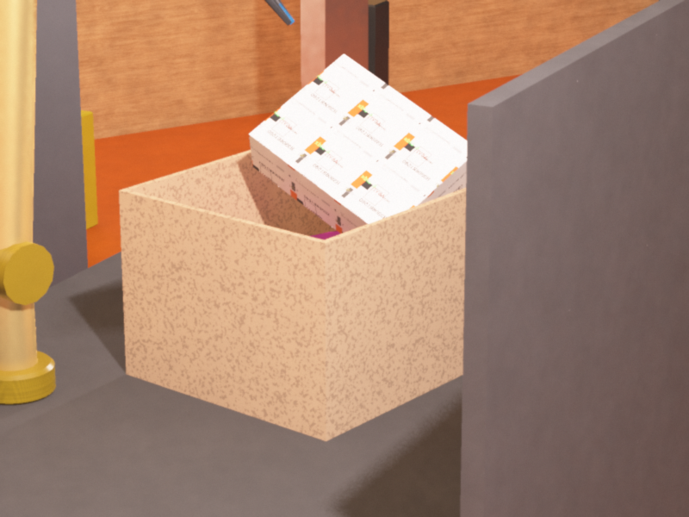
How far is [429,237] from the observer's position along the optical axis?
7.157ft

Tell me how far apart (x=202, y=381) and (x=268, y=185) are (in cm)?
30.5

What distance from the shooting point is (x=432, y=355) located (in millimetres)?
2233

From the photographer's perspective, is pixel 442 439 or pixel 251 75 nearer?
pixel 442 439

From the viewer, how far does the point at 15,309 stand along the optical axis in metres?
2.19

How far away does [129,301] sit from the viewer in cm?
225.7

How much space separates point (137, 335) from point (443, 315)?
34.7cm

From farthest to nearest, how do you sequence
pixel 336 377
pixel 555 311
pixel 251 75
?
1. pixel 251 75
2. pixel 336 377
3. pixel 555 311

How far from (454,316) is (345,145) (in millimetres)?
229

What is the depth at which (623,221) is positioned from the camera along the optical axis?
69.30 inches

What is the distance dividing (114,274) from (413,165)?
0.56 meters

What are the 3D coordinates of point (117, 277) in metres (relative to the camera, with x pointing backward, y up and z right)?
(-2.616, -0.024, -0.297)

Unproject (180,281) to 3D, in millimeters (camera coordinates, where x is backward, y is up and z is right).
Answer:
(-2194, -25, -180)

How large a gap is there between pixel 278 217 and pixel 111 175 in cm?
302.1

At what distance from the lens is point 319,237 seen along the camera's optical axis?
2.40 m

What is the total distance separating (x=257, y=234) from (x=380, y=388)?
221 millimetres

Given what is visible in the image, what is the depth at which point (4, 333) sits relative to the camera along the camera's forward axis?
219.4cm

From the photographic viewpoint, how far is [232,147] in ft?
18.59

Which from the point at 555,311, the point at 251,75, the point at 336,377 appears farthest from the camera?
the point at 251,75

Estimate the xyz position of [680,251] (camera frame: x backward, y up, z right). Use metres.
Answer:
(-1.932, 0.007, 0.326)

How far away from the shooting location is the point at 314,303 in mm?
2071

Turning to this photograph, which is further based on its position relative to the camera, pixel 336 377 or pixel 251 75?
pixel 251 75

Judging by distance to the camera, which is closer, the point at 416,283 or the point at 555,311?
the point at 555,311
